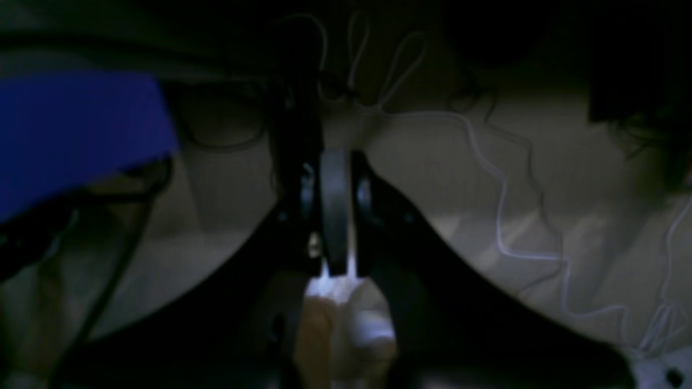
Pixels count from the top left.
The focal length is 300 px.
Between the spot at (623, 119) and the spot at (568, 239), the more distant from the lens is the spot at (568, 239).
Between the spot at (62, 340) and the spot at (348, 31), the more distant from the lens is the spot at (62, 340).
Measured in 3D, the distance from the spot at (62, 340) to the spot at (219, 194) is 80.2 centimetres.
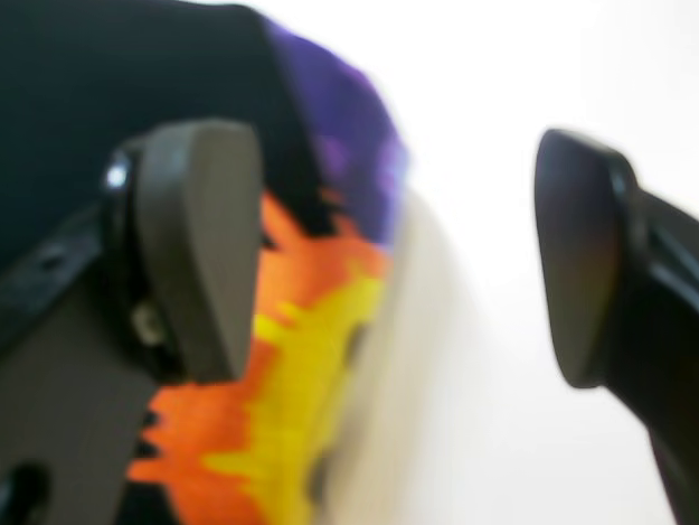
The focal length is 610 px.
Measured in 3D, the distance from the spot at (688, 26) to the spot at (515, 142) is 9.3 centimetres.
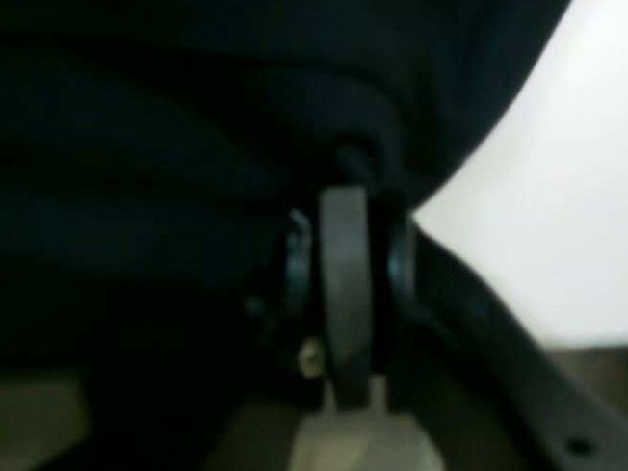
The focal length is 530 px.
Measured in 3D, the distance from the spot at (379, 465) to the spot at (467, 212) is 98.6 centimetres.
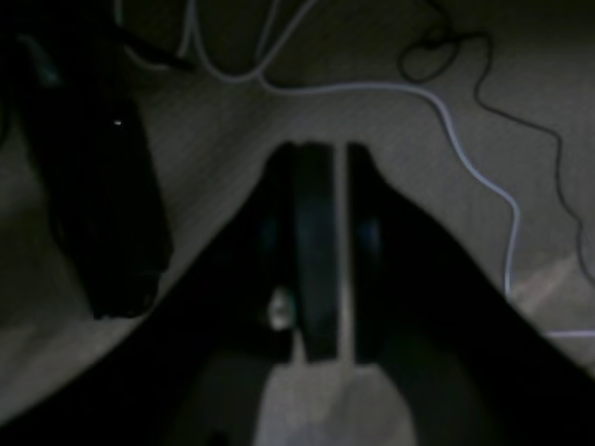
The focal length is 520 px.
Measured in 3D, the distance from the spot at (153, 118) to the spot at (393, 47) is 29.5 centimetres.
